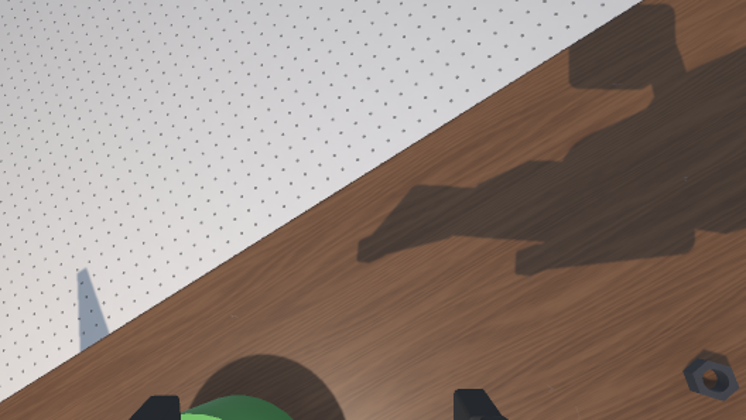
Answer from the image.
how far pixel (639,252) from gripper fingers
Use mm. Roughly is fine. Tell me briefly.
I estimate 191 mm.
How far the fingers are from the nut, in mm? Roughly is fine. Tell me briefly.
That's about 198 mm.
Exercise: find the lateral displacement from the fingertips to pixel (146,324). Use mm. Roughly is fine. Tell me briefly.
About 126 mm to the left, I think.
